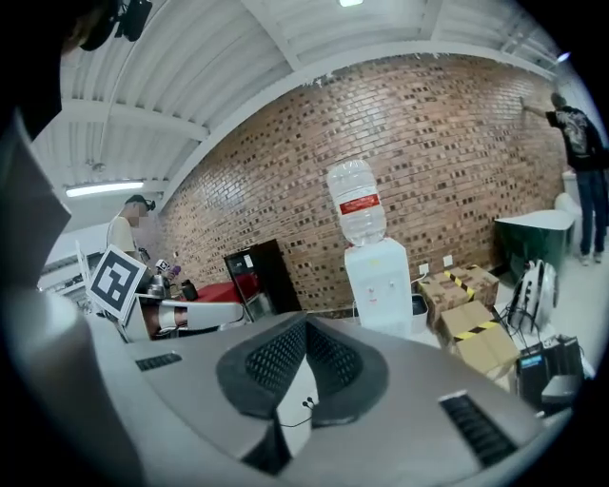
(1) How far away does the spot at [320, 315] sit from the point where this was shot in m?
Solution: 1.476 m
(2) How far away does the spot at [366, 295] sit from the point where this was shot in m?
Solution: 0.669 m
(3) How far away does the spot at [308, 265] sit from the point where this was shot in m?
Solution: 1.397 m
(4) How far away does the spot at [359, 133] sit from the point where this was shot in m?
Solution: 0.968 m
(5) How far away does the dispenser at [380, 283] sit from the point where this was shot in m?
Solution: 0.636 m
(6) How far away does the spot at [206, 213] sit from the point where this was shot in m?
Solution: 1.752 m
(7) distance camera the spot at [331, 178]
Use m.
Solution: 0.686 m
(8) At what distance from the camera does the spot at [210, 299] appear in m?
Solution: 1.059 m
